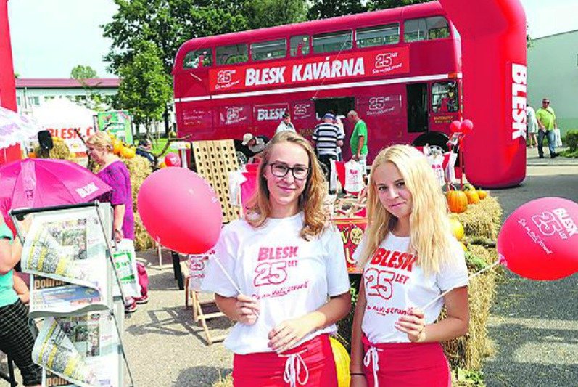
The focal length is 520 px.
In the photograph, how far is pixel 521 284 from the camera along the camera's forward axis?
5.70m

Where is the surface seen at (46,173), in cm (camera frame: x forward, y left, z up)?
(346, 160, 13)

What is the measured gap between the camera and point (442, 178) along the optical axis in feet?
23.9

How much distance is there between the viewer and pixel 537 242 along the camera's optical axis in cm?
208

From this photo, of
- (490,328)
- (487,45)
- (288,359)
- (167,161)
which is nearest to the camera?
(288,359)

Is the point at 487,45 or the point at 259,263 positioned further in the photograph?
the point at 487,45

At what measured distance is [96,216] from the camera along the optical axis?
2744 mm

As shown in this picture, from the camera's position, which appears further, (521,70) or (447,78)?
(447,78)

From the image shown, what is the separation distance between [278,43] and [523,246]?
13753 millimetres

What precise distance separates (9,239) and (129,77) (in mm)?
35281

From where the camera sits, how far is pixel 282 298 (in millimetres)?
1957

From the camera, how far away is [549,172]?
14.4m

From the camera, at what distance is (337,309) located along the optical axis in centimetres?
202

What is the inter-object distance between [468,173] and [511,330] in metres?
6.41

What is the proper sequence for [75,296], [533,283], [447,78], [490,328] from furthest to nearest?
[447,78] > [533,283] > [490,328] > [75,296]

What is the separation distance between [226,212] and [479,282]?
11.1 feet

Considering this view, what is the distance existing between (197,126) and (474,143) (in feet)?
30.8

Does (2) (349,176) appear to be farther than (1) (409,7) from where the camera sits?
No

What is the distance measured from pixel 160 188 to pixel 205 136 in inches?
588

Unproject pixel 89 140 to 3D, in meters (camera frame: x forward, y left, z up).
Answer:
(5.01, 1.90, 0.51)

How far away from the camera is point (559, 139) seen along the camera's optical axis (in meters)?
19.7

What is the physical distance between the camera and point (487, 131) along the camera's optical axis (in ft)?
33.5

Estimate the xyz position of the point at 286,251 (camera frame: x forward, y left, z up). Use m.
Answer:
(1.99, 0.01, -0.22)
